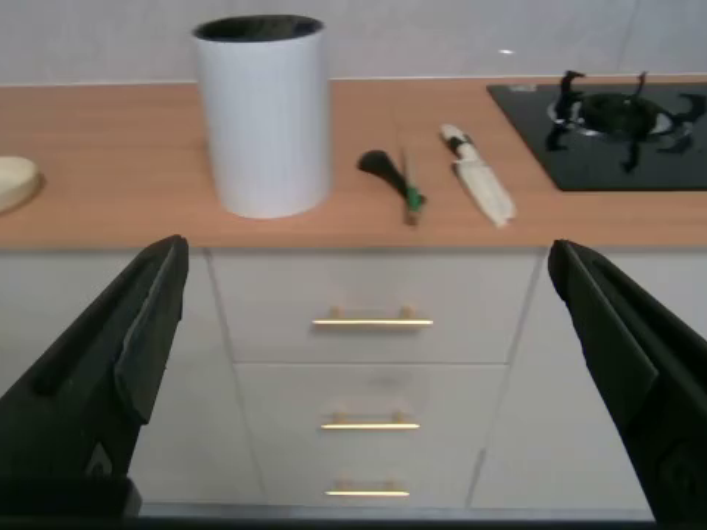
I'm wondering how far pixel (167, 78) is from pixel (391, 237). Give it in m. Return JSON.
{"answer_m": 0.697}
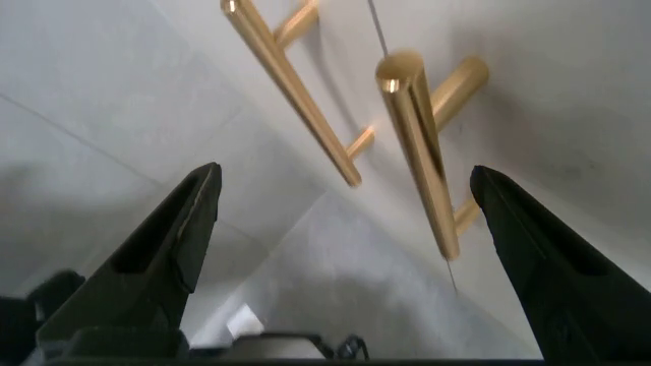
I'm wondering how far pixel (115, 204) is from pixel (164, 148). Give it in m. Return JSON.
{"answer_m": 0.136}
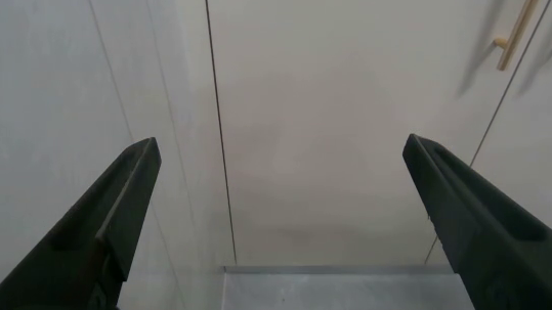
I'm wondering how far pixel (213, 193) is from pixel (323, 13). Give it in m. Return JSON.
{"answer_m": 0.312}
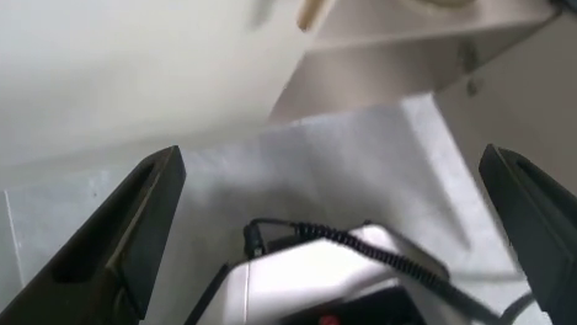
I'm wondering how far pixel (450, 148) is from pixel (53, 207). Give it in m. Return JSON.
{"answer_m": 0.809}
